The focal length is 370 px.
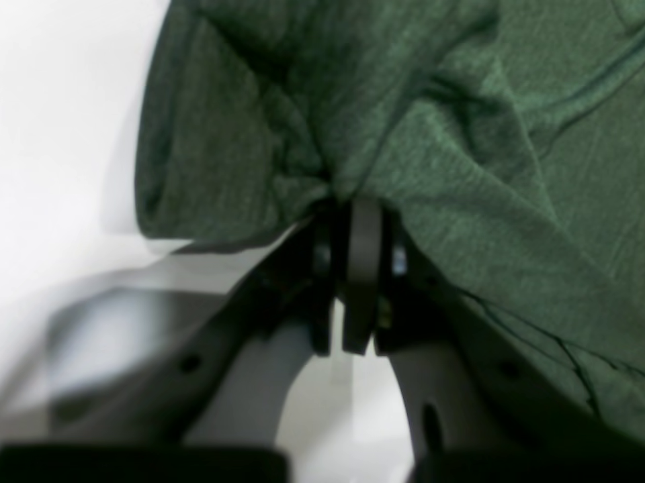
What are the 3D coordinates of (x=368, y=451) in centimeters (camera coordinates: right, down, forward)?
(2.0, 9.1, 15.5)

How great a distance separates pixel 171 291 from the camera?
0.368 feet

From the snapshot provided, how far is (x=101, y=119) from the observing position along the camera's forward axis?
98 millimetres

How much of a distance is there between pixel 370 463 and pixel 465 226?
111mm

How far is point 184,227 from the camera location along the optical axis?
106 mm

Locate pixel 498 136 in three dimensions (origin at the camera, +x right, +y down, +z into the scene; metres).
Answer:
(0.074, -0.044, 0.148)

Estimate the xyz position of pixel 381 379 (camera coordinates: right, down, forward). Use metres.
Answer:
(0.025, 0.059, 0.153)

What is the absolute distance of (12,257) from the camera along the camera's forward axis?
0.10 metres

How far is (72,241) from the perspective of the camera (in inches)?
3.94

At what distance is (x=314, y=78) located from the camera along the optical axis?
115 millimetres

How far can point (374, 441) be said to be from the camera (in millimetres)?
156

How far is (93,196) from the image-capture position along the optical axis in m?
0.10

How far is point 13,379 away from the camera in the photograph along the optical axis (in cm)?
9.9

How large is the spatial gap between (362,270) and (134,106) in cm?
7.3

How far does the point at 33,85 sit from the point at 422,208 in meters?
0.12

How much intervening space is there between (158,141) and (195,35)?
0.099 ft

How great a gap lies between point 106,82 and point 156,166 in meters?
0.02
